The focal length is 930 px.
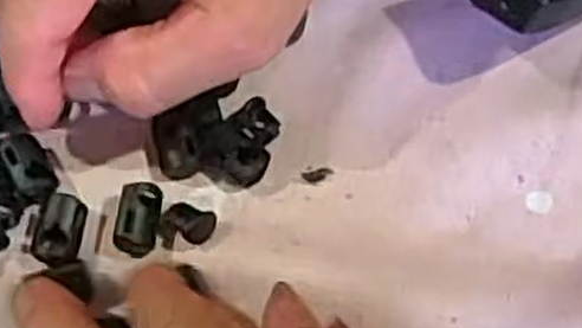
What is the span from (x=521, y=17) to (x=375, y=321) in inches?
3.91

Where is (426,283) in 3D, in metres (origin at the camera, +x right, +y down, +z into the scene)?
(0.039, 0.035, 0.274)

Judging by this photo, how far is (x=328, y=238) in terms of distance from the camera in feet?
0.92

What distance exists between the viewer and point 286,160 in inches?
11.40

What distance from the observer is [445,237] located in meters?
0.28

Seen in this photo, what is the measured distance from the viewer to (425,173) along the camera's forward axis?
293 millimetres

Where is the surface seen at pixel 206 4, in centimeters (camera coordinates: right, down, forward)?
(-2.3, -4.3, 24.6)

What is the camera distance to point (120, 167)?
0.945 ft

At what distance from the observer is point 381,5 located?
0.32m

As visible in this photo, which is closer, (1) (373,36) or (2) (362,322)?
(2) (362,322)

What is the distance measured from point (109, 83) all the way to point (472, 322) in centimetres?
12.3

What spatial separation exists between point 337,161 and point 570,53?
0.09 metres

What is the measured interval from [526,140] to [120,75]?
0.13 meters

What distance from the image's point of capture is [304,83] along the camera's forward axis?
0.30m

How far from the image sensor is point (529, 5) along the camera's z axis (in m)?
0.27

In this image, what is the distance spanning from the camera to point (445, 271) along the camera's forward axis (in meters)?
0.28

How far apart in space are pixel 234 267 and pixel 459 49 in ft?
0.35

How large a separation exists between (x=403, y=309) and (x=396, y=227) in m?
0.03

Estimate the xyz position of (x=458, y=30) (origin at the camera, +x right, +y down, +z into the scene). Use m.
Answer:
(0.056, -0.045, 0.312)
